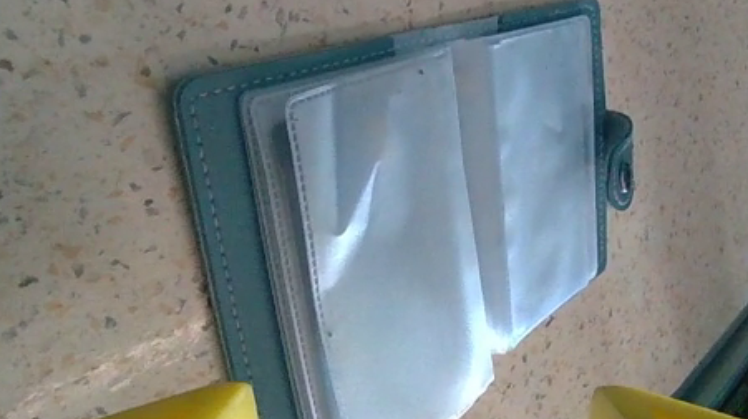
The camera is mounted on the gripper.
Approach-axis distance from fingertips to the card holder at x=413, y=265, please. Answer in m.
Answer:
0.061m
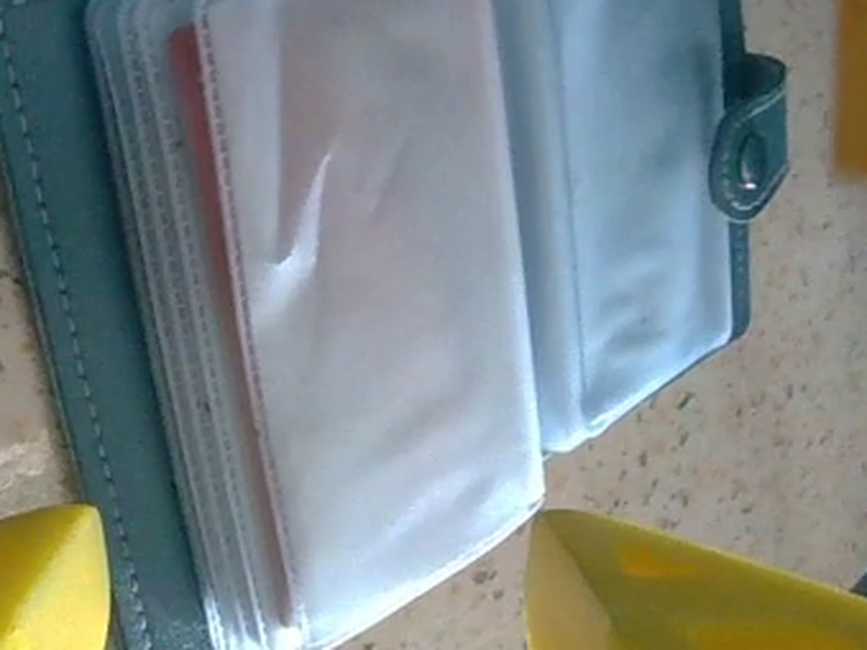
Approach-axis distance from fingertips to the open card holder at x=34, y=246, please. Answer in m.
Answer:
0.037m
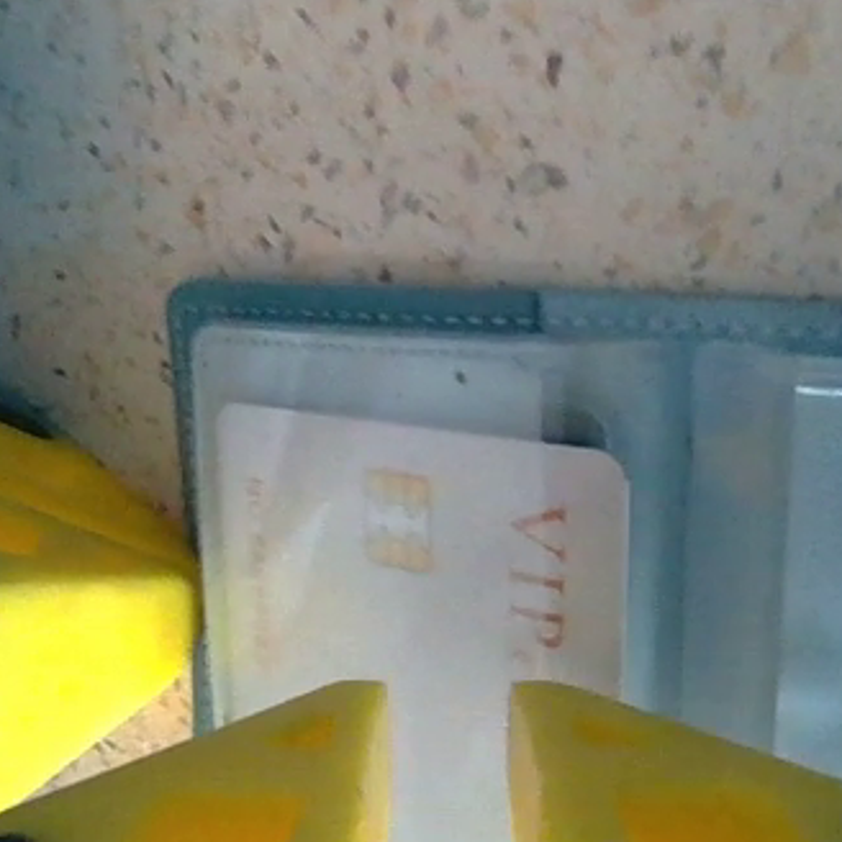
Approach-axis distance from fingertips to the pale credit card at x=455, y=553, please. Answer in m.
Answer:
0.023m
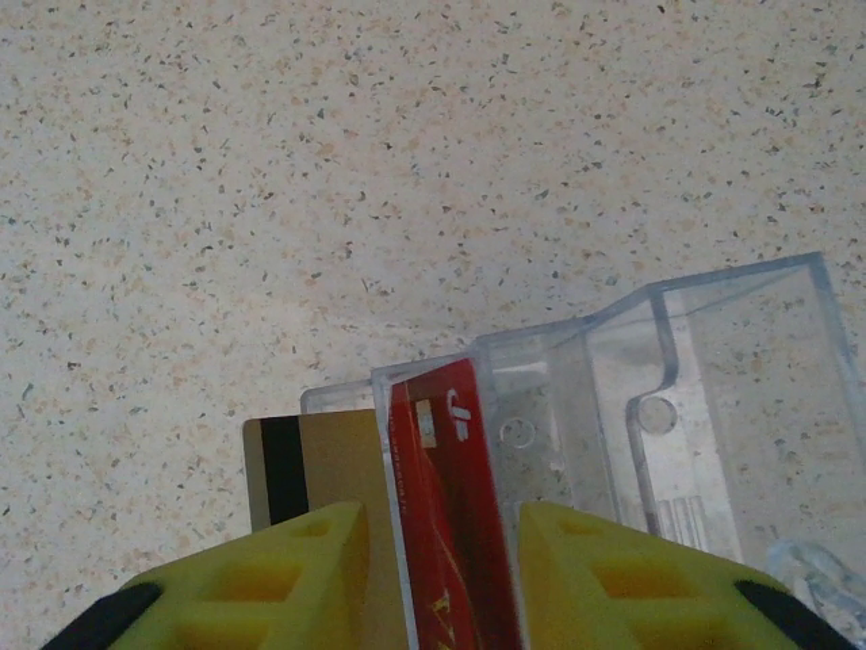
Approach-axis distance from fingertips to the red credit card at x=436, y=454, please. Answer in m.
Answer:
0.025m
